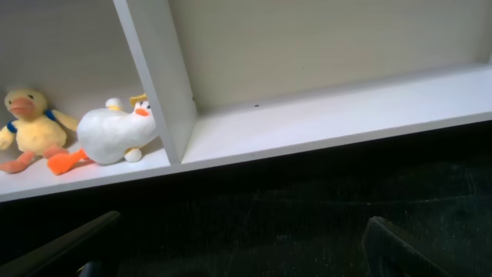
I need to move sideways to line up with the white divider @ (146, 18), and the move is 11.6 cm to the left.
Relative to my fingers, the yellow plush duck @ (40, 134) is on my left.
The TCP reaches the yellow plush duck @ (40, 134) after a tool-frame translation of 32.2 cm to the left, 10.1 cm down and 26.7 cm forward.
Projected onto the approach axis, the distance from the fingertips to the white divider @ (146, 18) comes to 24.0 cm.
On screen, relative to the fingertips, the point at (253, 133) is higher.
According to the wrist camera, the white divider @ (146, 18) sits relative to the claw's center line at 6.2 cm up.
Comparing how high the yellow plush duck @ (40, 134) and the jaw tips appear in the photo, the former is higher.
